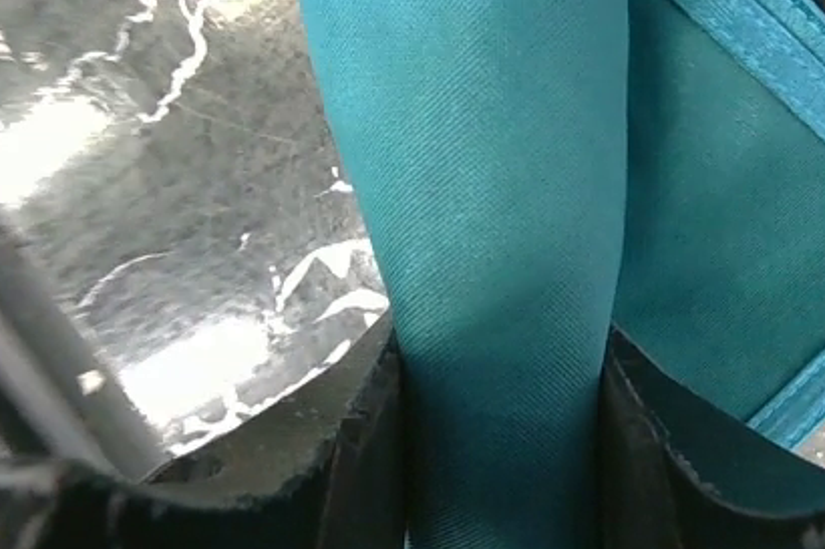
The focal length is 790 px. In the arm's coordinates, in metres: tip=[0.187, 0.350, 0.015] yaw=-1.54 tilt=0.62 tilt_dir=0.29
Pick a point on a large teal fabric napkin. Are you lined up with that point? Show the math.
Large teal fabric napkin: at (596, 117)
Going straight down, the gripper lands at: (499, 328)
Gap right in the image ≈ 0.020 m
Gap up in the image ≈ 0.043 m
Image right, in the arm's axes = (cos(yaw), sin(yaw)) = (cos(-1.54), sin(-1.54)) = (0.031, -1.000)
Image up, in the arm's axes = (-sin(yaw), cos(yaw)) = (1.000, 0.031)
Move = gap right × image right + gap up × image up = 0.020 × (0.031, -1.000) + 0.043 × (1.000, 0.031) = (0.044, -0.019) m
New position = tip + move = (0.187, 0.350) + (0.044, -0.019) = (0.231, 0.331) m
Length of the move = √(0.044² + (-0.019)²) = 0.048 m
Lined up (within 0.02 m)? 0.048 ≥ 0.02, so no
